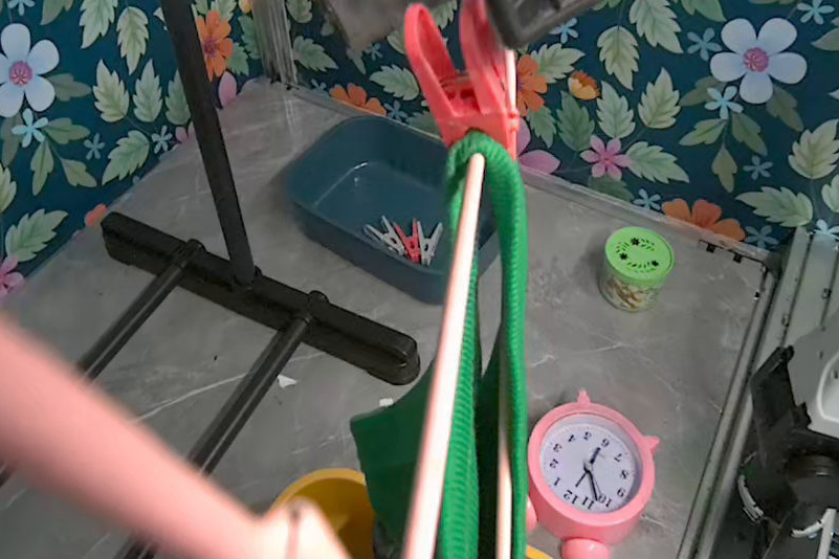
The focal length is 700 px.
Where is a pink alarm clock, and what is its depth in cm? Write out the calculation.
Location: (592, 475)
Opposite edges: (546, 529), (625, 417)
Apparent size = √((625 - 546)² + (529 - 417)²) = 137 px
Physical size ≈ 11.6 cm
Depth = focal length · physical size / apparent size = 700 · 11.6 / 137 = 59.3 cm
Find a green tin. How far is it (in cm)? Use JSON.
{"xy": [636, 263], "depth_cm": 71.2}
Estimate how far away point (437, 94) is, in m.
0.163
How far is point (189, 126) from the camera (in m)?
0.948
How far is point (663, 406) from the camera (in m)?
0.670
